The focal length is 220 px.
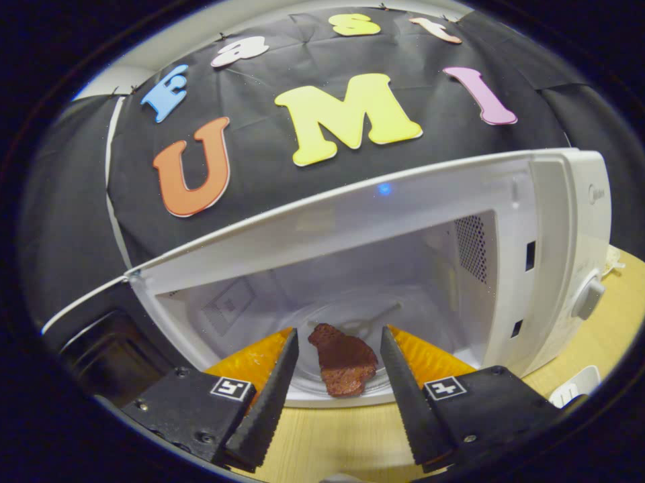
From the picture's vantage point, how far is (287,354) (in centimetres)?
11.1

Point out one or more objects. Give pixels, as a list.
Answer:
- pale wooden table [613, 336]
- open white microwave oven [545, 268]

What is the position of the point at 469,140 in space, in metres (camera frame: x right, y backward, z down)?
(0.427, -0.455, -0.344)

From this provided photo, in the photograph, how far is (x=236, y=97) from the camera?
512 millimetres

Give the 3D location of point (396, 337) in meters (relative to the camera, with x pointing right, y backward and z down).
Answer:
(0.048, -0.123, 0.072)

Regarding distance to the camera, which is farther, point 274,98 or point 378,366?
point 274,98

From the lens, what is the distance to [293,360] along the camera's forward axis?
0.390 ft

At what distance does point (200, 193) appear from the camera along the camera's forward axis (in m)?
0.580

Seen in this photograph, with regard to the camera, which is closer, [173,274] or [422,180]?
[422,180]

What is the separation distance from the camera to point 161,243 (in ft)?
2.022

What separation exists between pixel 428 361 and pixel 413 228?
0.272 ft

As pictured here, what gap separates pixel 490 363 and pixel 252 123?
785 millimetres

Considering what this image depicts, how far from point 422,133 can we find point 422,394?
2.123 ft

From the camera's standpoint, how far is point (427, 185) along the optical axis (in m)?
0.097

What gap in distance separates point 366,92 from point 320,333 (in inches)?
27.67

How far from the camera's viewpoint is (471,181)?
0.301 ft

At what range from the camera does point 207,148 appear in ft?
1.812

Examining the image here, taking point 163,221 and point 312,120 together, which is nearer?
point 312,120
